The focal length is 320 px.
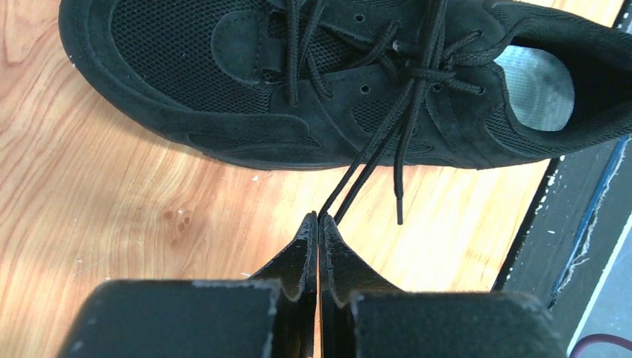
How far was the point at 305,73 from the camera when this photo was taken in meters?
0.133

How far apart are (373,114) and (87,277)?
0.639 feet

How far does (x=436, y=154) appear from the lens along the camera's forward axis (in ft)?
0.535

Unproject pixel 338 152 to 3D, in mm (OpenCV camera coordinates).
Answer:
(9, -15, 163)

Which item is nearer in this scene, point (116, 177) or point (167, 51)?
point (167, 51)

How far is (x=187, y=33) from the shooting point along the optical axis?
0.124 metres

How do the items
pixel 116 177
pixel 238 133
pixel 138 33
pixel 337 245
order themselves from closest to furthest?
1. pixel 337 245
2. pixel 138 33
3. pixel 238 133
4. pixel 116 177

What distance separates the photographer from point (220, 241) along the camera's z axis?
0.700ft

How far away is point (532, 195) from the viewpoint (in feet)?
0.938

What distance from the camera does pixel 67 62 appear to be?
0.170 meters

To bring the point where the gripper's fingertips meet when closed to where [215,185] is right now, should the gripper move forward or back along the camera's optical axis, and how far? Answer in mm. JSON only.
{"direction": "forward", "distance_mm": 56}

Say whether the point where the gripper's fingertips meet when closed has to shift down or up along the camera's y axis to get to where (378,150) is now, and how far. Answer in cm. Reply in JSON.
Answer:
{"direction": "up", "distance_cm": 3.3}

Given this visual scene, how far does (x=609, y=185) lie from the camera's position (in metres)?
0.307

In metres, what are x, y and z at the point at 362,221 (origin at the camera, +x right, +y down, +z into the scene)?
(0.030, 0.030, 0.241)

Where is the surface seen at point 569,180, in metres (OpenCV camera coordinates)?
(0.229, -0.001, 0.295)

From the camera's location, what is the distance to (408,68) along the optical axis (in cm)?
12.6

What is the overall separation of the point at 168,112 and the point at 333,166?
0.087 m

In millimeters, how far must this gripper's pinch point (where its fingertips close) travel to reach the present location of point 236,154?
55

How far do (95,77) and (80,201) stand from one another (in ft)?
0.295

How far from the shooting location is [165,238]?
0.667 feet

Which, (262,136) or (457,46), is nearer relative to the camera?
(457,46)

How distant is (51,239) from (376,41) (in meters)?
0.208

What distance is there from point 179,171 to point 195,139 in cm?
5.1

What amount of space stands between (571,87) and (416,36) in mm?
131

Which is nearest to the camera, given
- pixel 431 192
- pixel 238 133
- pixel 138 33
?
pixel 138 33

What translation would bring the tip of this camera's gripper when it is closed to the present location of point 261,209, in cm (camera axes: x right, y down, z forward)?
(-3.9, 0.1, 6.8)

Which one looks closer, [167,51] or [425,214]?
[167,51]
